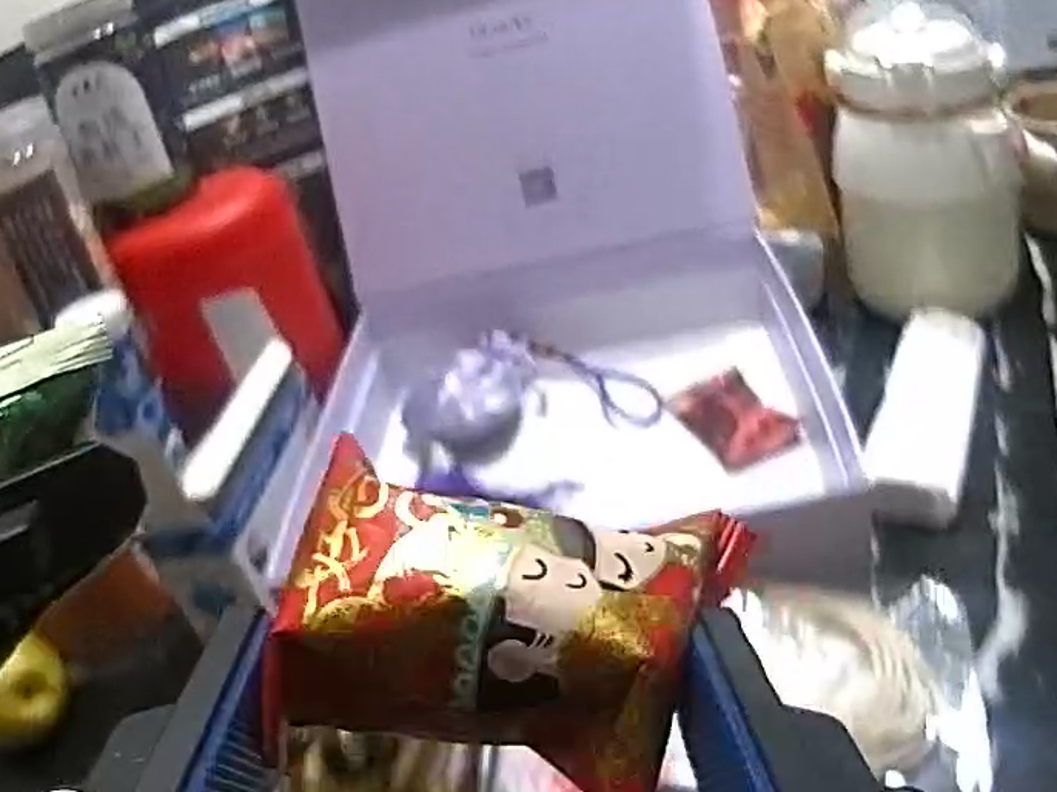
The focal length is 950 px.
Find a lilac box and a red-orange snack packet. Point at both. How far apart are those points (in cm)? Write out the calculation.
Lilac box: pixel (521, 99), depth ≈ 49.1 cm
Red-orange snack packet: pixel (453, 620), depth ≈ 10.7 cm
Difference in the image plane ≈ 17.7 cm
Depth difference = 49.1 - 10.7 = 38.4 cm
Total distance = √(difference in the image plane² + depth difference²) = √(17.7² + 38.4²) = 42.3 cm
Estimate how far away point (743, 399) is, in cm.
43.1
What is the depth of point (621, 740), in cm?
10.5
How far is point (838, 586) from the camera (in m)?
0.318
